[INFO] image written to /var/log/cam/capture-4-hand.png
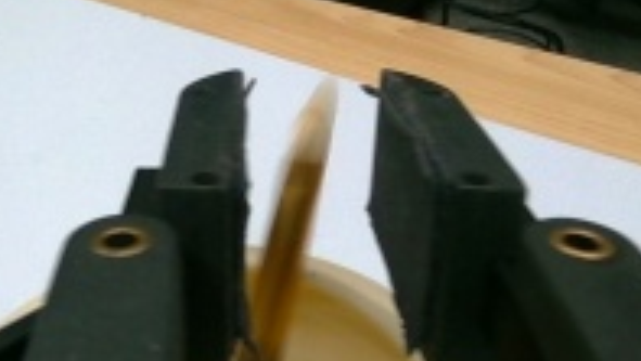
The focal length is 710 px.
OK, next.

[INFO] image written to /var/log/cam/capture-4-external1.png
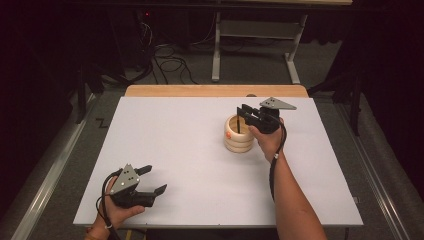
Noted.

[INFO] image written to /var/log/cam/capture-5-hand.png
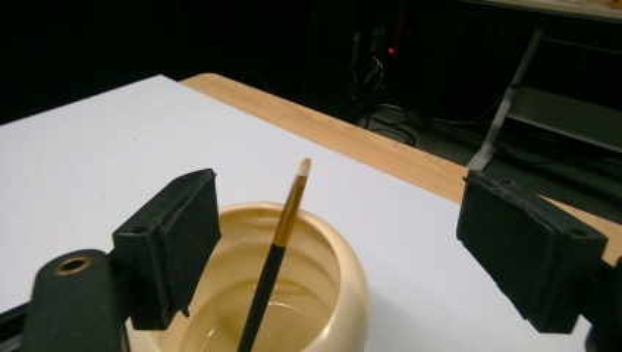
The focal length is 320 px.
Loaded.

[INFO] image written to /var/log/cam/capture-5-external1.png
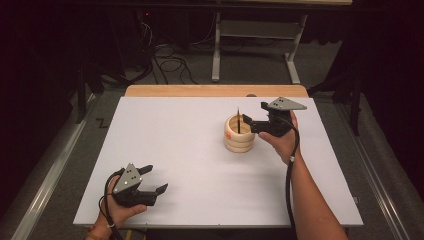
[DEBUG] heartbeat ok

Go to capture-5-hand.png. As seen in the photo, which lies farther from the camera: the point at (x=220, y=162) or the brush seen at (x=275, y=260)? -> point at (x=220, y=162)
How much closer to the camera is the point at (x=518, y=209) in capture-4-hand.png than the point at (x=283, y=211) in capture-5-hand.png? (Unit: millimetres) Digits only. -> 81
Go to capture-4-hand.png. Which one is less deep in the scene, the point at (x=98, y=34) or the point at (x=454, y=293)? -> point at (x=454, y=293)
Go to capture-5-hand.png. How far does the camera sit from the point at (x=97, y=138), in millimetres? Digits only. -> 390
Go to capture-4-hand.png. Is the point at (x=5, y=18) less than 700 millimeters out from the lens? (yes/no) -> yes
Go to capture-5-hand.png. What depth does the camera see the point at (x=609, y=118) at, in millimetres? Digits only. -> 1202
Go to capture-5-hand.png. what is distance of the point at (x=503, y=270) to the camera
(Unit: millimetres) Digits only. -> 80
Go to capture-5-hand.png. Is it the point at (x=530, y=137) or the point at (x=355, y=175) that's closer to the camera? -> point at (x=355, y=175)
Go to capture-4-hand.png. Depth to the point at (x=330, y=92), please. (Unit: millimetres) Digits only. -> 324
